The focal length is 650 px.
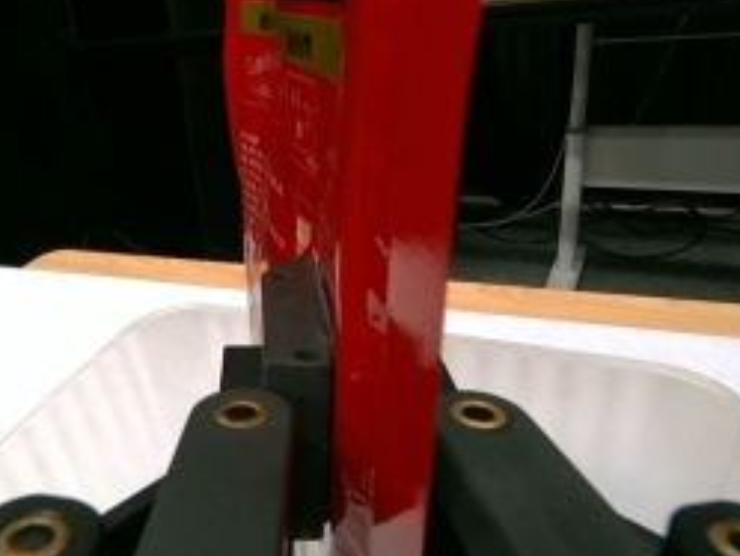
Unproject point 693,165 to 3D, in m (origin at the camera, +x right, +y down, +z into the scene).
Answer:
(0.722, -0.256, 1.599)

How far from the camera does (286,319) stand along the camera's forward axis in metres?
0.091

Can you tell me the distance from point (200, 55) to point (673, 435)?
1250 mm

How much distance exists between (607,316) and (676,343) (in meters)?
0.058

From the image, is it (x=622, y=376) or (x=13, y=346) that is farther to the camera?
(x=13, y=346)

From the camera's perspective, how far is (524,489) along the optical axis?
0.064 m

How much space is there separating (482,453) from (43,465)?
0.221m

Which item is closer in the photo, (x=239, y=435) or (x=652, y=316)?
(x=239, y=435)

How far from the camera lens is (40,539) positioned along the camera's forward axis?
0.055 m

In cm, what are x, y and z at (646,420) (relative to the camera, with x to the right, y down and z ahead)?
(9.3, 4.9, 23.7)

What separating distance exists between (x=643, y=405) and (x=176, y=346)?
19.0cm

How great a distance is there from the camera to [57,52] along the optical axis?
132.0 cm

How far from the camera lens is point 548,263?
72.94 inches

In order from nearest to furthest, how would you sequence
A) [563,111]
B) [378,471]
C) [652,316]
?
[378,471], [652,316], [563,111]

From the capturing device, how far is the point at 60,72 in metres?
1.329

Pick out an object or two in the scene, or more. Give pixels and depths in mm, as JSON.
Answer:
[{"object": "tub", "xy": [604, 408], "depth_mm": 242}, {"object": "packet", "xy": [361, 200], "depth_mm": 53}]

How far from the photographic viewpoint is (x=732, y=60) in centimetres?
161.5

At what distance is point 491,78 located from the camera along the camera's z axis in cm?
188.3
